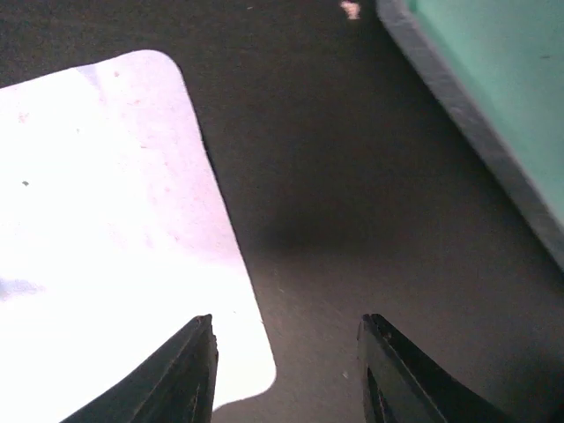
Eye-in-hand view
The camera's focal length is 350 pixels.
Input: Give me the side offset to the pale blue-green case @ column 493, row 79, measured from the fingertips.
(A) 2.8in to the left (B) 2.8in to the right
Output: B
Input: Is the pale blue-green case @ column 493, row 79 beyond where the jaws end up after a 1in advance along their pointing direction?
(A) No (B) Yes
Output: B
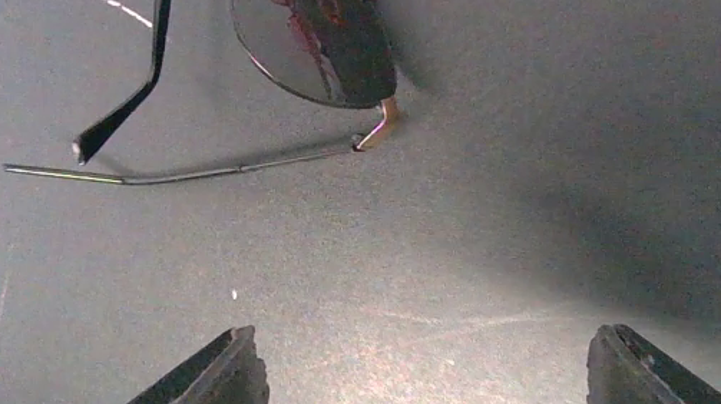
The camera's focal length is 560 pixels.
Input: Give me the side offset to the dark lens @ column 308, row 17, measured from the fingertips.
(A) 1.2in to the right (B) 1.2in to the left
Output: B
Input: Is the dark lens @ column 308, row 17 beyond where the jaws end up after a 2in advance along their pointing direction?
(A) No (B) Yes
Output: B
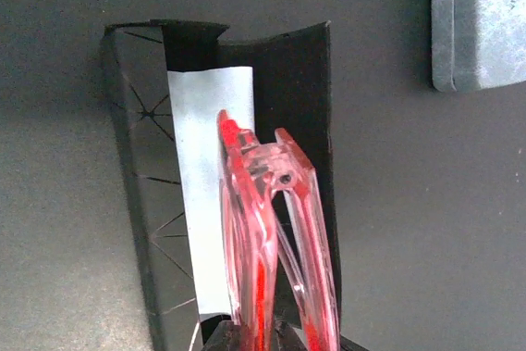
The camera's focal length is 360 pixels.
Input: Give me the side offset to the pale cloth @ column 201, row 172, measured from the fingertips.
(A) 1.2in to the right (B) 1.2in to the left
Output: B
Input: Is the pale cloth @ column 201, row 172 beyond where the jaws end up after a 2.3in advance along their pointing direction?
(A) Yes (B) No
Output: A
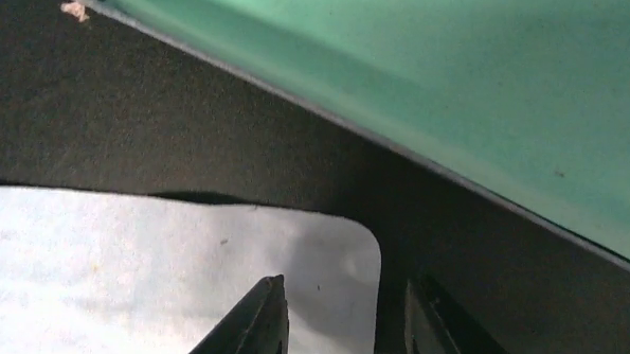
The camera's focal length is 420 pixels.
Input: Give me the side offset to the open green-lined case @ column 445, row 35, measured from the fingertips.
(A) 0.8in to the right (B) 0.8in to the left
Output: A
